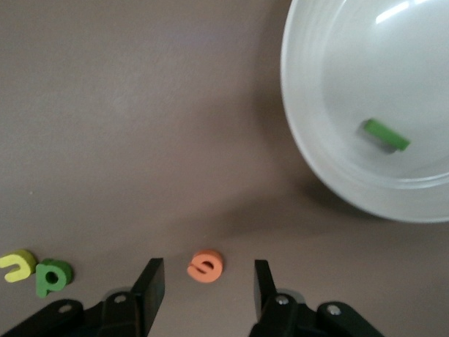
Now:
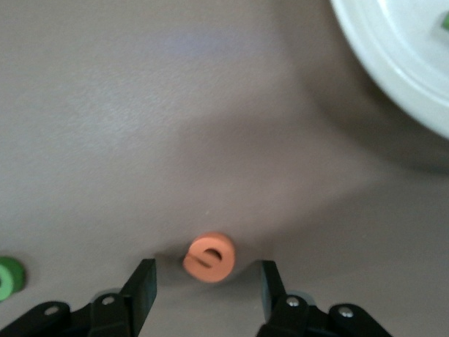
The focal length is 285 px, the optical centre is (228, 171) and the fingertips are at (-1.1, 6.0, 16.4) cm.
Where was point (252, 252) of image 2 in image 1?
[235, 263]
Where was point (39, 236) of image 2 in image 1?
[83, 248]
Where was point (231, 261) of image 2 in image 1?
[220, 269]
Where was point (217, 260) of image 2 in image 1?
[211, 269]
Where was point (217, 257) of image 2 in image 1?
[210, 267]
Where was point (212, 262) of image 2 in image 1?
[207, 270]
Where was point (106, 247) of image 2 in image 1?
[131, 258]
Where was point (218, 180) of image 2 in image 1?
[214, 215]
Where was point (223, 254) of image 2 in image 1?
[214, 265]
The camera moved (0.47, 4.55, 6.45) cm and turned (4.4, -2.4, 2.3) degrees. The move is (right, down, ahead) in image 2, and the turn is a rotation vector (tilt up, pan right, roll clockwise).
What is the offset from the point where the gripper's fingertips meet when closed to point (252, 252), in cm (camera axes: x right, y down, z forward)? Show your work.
In image 1: (235, 263)
Lens distortion: small
Without the rotation = (235, 263) rotated by (-4.4, 2.4, -2.3) degrees = (252, 287)
Shift in y = 287 - 252 = 35 px
Pixels from centre = 287 - 171 = 116 px
Depth = (focal length × move down - pixels from centre × move ahead) / shift = (285 × 4.55 - 116 × 6.45) / 35 = (1296.75 - 748.2) / 35 = 548.55 / 35 = 15.7 cm
Right of the camera = (x - centre x) × depth / focal length = (252 - 228) × 15.7 / 285 = 1.3 cm
Down from the camera = (y - centre y) × depth / focal length = (252 - 171) × 15.7 / 285 = 4.5 cm
From the fingertips = (right, down, depth) - fingertips = (1.3, 4.5, 15.7) - (-1.1, 6.0, 16.4) = (2.4, -1.5, -0.7) cm
If I closed now, would that point be between the fingertips? maybe
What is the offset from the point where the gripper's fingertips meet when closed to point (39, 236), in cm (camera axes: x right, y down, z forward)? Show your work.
In image 1: (83, 248)
Lens distortion: small
Without the rotation = (83, 248) rotated by (-4.4, 2.4, -2.3) degrees = (98, 276)
Shift in x = 98 - 39 = 59 px
Pixels from centre = 98 - 228 = -130 px
Depth = (focal length × move right - pixels from centre × move ahead) / shift = (285 × 0.47 - (-130) × 6.45) / 59 = (133.95 - (-838.5)) / 59 = 972.45 / 59 = 16.5 cm
Right of the camera ≈ -11.2 cm
Down from the camera ≈ 3.8 cm
From the fingertips = (right, down, depth) - fingertips = (-11.2, 3.8, 16.5) - (-1.1, 6.0, 16.4) = (-10.1, -2.2, 0.1) cm
If I closed now, would that point be between the fingertips? no
